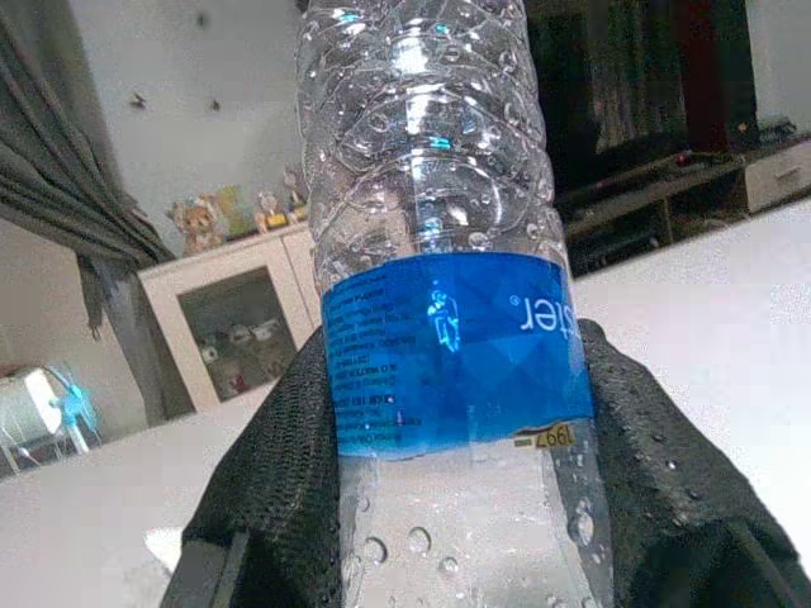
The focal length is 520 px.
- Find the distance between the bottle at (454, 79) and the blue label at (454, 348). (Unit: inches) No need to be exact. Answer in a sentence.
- The distance of the bottle at (454, 79) from the blue label at (454, 348) is about 2 inches.
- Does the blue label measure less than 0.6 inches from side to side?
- Nope
